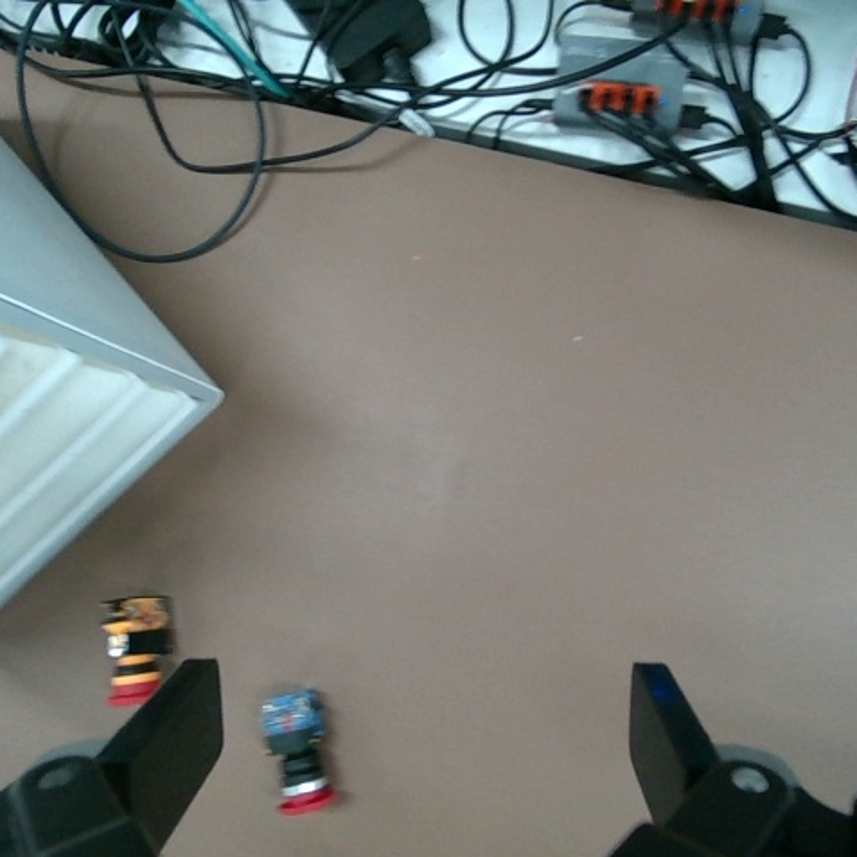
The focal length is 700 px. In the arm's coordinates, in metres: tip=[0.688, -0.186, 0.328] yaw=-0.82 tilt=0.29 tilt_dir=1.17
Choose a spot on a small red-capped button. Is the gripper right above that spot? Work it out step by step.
Small red-capped button: pixel (299, 746)
Going straight down, the gripper lands at: (516, 609)
Error right in the image ~ -0.150 m
Error up in the image ~ -0.089 m
Image right, in the arm's axes = (cos(yaw), sin(yaw)) = (cos(-0.82), sin(-0.82)) = (0.682, -0.731)
Image up, in the arm's axes = (-sin(yaw), cos(yaw)) = (0.731, 0.682)
Move = error right * image right + error up * image up = -0.150 * (0.682, -0.731) + (-0.089) * (0.731, 0.682) = (-0.167, 0.049) m
Target = tip + move = (0.688, -0.186) + (-0.167, 0.049) = (0.521, -0.137) m
Length of the move = sqrt((-0.167)**2 + 0.049**2) = 0.174 m
Lined up (within 0.02 m)? 0.174 >= 0.02, so no
